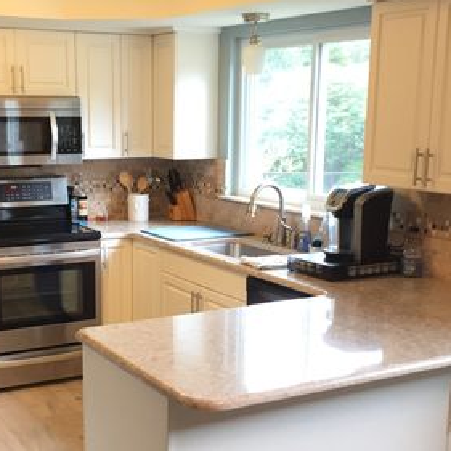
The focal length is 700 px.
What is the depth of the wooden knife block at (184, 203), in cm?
468.8
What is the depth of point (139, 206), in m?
4.660
